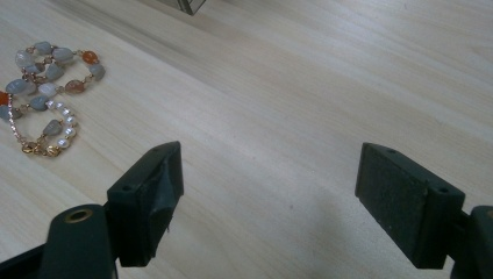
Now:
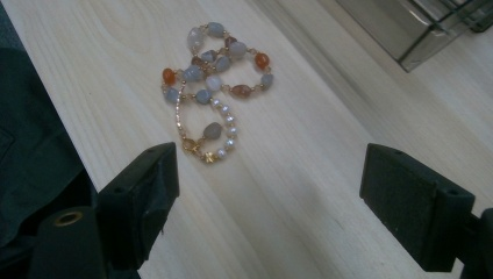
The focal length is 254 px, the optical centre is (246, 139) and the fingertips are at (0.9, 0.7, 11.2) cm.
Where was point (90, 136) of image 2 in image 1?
out of view
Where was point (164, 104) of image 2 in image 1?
[3, 123]
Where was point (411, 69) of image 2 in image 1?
[196, 10]
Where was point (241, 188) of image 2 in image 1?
[93, 170]
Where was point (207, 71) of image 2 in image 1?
[38, 81]
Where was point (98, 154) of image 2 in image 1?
out of view
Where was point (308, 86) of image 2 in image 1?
[138, 64]
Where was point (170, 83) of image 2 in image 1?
[3, 102]
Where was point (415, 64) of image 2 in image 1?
[199, 6]
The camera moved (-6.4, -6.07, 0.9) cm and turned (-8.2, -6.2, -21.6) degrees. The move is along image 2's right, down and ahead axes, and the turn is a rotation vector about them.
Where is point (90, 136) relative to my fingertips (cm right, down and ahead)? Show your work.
Match in image 1: out of view, so can't triangulate
Depth by eye ≈ 14.4 cm
Right of the camera = (x - centre x) · depth / focal length = (90 - 246) · 14.4 / 254 = -8.8 cm
Down from the camera = (y - centre y) · depth / focal length = (136 - 139) · 14.4 / 254 = -0.2 cm
From the fingertips = (right, down, depth) - fingertips = (-8.8, -0.2, 14.4) - (0.9, 0.7, 11.2) = (-9.7, -0.9, 3.2) cm
Between the fingers? no
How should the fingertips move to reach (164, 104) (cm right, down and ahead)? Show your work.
Match in image 1: (3, 123)
Lens distortion: small
With the camera's turn undone = (3, 123) rotated by (8.2, 6.2, 21.6) degrees = (69, 10)
Shift in x = 69 - 164 = -95 px
Pixels from centre = 69 - 246 = -177 px
Depth = (focal length · move right - pixels from centre · move ahead) / shift = (254 · (-6.4) - (-177) · 0.9) / (-95) = (-1625.6 - (-159.3)) / (-95) = -1466.3 / (-95) = 15.4 cm
Right of the camera = (x - centre x) · depth / focal length = (164 - 246) · 15.4 / 254 = -5.0 cm
Down from the camera = (y - centre y) · depth / focal length = (104 - 139) · 15.4 / 254 = -2.1 cm
From the fingertips = (right, down, depth) - fingertips = (-5.0, -2.1, 15.4) - (0.9, 0.7, 11.2) = (-5.9, -2.8, 4.2) cm
Between the fingers? no
